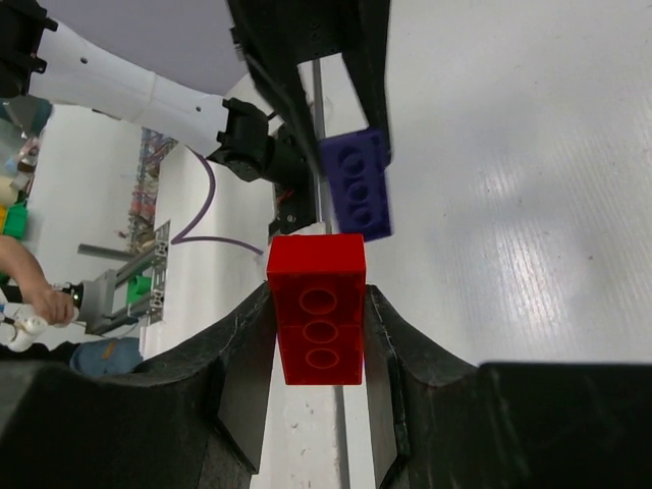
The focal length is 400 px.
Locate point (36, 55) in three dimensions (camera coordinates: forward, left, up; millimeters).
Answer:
(373, 281, 176)

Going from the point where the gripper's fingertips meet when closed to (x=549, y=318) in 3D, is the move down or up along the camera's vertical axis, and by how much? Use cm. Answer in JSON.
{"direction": "down", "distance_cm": 4.4}

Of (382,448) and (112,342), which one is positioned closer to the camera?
(382,448)

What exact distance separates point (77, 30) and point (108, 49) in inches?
2.07

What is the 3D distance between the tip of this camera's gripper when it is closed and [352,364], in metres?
0.032

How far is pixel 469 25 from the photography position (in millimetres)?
449

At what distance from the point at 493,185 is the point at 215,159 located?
0.335 metres

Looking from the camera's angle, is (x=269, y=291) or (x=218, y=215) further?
(x=218, y=215)

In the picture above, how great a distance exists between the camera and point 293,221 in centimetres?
58.5

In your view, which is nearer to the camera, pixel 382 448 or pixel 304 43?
pixel 382 448

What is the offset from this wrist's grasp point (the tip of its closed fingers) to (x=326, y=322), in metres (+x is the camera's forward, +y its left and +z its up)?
(-0.011, -0.003, -0.009)

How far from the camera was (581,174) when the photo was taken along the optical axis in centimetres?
33.2

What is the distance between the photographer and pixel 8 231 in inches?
75.50

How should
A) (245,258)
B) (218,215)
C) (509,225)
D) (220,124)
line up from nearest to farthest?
(509,225) < (220,124) < (245,258) < (218,215)

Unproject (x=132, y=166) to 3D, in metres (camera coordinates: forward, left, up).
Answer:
(2.354, 1.191, 0.450)

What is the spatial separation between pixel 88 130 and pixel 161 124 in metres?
2.263

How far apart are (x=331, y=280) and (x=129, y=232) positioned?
7.461ft

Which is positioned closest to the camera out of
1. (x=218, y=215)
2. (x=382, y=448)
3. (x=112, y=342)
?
(x=382, y=448)

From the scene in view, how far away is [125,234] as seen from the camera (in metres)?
2.191

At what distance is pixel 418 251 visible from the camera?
1.417 ft

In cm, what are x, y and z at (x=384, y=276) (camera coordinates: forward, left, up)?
(45.7, -5.8, -3.9)

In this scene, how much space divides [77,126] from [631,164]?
8.765ft

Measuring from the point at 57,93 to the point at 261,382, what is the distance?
0.433 metres

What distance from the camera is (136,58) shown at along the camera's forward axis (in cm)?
75.3

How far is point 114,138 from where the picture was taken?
2361 mm

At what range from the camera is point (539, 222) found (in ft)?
1.141

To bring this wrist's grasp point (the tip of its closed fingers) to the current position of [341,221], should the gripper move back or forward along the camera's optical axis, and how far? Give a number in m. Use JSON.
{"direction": "forward", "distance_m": 0.072}
